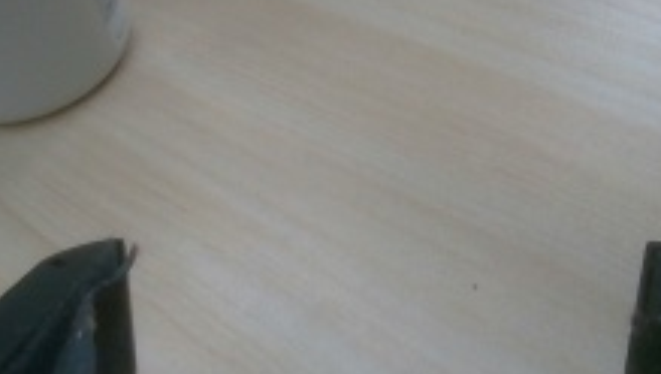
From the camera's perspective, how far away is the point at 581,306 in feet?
0.497

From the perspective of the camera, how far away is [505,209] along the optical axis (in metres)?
0.170

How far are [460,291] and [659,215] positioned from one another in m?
0.055

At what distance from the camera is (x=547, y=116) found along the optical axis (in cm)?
18.9

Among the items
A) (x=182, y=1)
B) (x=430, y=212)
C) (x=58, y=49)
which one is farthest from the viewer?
(x=182, y=1)

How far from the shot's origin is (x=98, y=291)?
0.082m

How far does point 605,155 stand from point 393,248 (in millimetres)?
64

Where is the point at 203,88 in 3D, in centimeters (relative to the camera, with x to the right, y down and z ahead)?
(-4.0, -3.1, 21.0)

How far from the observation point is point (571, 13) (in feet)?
0.709

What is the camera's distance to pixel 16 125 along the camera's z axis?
20.8 centimetres

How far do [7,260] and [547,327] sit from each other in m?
0.140

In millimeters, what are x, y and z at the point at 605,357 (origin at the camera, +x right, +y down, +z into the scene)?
(60, 38, 143)

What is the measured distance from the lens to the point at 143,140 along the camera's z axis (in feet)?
0.650

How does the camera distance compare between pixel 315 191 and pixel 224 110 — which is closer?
pixel 315 191

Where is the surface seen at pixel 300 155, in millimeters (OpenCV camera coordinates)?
(-9, -9, 188)

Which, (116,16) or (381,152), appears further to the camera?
(116,16)

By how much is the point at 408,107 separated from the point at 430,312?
68 millimetres

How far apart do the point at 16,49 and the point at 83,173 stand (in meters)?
0.039

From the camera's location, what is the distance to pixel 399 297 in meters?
0.157

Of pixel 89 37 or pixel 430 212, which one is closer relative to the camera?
pixel 430 212

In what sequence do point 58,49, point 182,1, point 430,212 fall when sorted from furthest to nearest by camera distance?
1. point 182,1
2. point 58,49
3. point 430,212

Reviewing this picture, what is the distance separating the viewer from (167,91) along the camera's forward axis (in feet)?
0.691

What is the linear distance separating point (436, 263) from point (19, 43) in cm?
13.1
